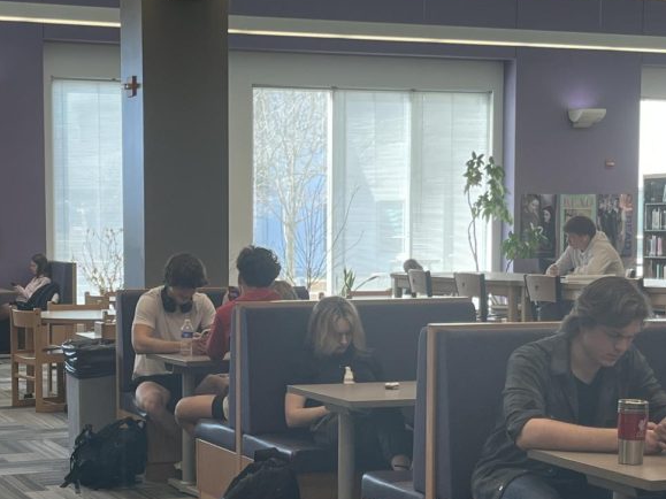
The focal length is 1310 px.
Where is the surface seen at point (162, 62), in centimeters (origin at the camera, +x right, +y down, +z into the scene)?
(-106, -116, 815)

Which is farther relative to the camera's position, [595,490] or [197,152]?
[197,152]

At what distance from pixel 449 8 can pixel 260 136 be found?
287 cm

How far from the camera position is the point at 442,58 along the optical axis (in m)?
17.3

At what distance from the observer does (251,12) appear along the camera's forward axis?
15.8 m

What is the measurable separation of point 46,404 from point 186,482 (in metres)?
3.34

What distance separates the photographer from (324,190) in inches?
664

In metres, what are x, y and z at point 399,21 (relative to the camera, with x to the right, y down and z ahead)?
(0.80, -2.80, 16.46)

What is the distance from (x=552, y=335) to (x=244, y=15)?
10905mm

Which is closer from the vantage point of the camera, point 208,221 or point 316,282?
point 208,221

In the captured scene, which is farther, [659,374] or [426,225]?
[426,225]

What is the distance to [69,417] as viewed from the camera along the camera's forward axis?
756cm

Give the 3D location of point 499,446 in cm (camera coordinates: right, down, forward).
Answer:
(50, 60, 399)

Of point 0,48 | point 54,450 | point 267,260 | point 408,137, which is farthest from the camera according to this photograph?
point 408,137

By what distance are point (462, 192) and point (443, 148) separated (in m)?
0.66

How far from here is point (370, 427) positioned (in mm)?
5182

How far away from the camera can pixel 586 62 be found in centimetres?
1782

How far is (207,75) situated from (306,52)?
8265mm

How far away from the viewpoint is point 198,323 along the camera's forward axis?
22.2 ft

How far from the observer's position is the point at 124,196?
856 cm

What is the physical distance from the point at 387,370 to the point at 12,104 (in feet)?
32.6

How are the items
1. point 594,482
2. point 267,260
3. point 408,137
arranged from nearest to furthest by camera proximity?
1. point 594,482
2. point 267,260
3. point 408,137

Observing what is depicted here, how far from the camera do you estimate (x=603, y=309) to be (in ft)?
12.4
